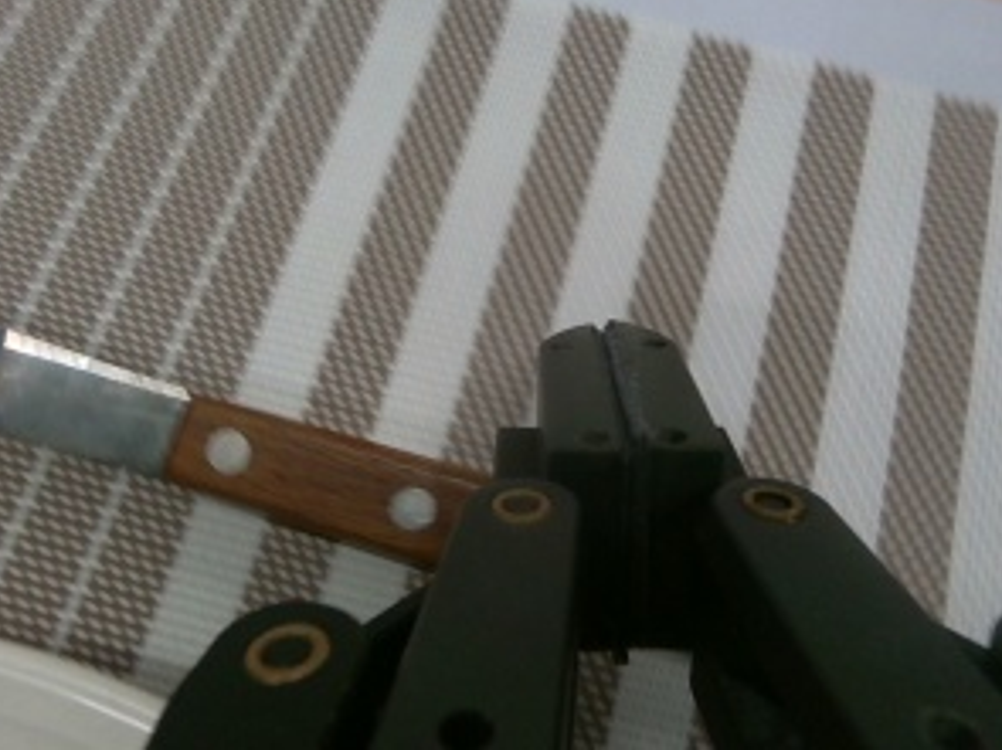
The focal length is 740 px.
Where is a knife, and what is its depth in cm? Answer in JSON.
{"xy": [151, 429], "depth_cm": 11.1}
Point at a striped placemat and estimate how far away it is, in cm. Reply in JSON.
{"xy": [867, 225], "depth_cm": 12.5}
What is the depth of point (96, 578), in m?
0.107
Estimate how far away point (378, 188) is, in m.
0.125
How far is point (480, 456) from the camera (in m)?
0.113
